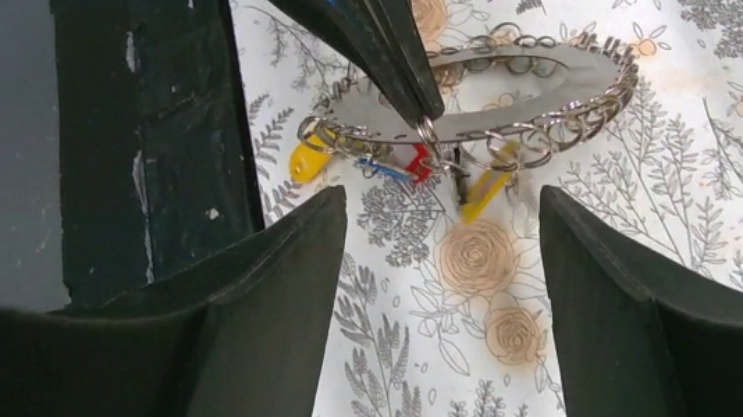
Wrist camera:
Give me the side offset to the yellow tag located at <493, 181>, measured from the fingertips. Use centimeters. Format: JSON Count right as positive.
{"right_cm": 2.6}
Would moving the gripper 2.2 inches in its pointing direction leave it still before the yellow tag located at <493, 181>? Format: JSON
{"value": true}
